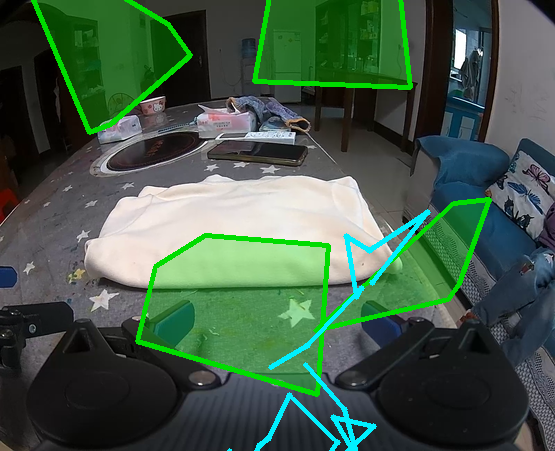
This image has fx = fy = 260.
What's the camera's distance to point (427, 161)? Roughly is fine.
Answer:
approx. 103 centimetres
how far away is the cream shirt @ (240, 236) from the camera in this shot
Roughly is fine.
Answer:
approx. 21 centimetres
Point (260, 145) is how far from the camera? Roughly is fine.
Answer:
approx. 42 centimetres
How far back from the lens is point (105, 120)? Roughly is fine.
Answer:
approx. 307 centimetres
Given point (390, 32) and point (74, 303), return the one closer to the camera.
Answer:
point (74, 303)
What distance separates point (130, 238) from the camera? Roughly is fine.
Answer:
approx. 21 centimetres
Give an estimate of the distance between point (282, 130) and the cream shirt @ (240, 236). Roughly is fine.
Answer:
approx. 35 centimetres
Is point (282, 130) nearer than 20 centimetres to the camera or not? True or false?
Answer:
false
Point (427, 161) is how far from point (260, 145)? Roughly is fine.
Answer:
approx. 98 centimetres
